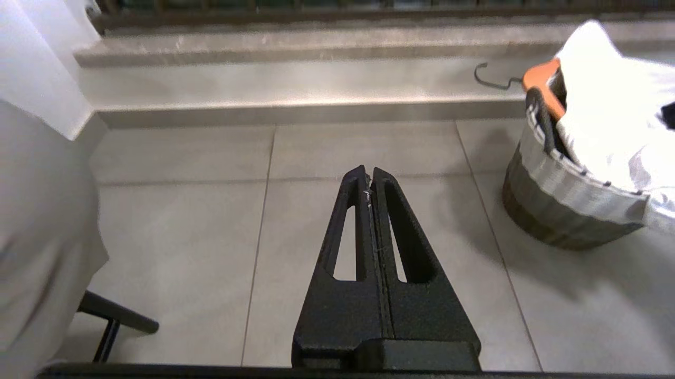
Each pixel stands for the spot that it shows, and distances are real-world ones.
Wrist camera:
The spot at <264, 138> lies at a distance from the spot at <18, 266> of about 89.6 cm.
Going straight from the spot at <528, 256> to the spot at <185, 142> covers 100.8 cm.
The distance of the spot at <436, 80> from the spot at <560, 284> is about 63.1 cm.
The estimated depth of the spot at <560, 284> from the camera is 76.2 cm.
